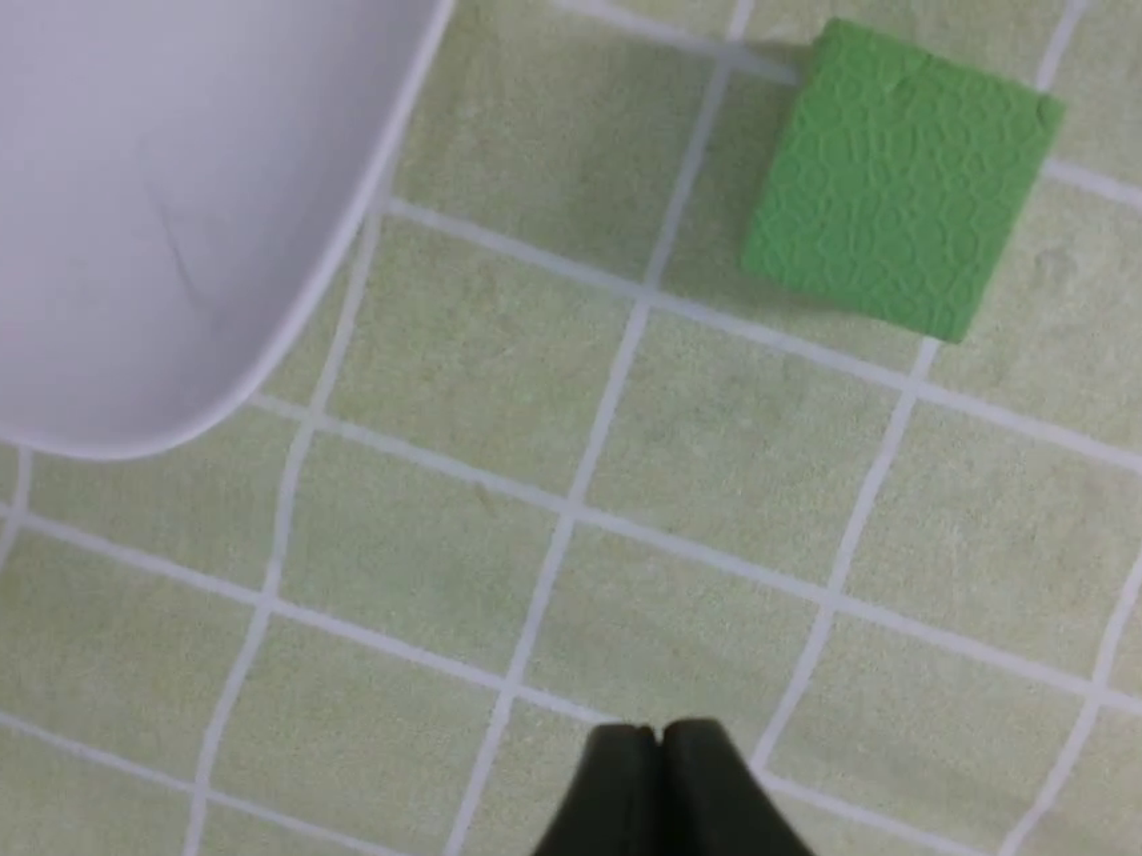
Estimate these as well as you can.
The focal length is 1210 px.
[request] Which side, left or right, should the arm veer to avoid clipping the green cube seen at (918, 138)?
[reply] left
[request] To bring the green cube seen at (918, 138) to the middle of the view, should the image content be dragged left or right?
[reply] left
